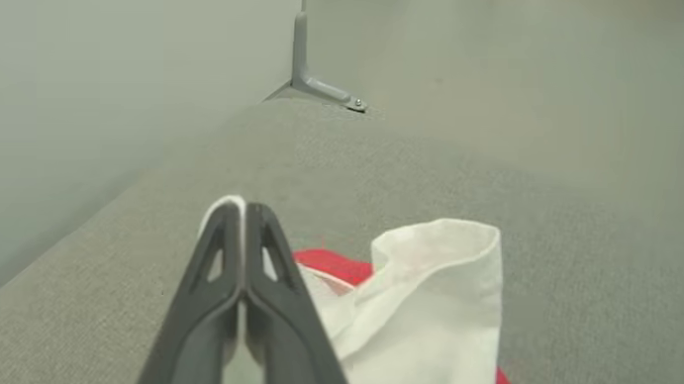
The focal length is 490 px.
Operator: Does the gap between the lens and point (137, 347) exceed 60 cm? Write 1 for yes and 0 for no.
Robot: 0
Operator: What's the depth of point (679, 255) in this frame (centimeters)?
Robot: 43.9 cm
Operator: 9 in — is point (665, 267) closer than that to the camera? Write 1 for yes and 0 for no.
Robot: 0
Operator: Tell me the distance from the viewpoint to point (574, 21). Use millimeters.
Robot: 1787 mm
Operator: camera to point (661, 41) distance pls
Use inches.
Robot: 68.3 in
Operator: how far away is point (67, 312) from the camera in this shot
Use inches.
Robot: 11.7 in
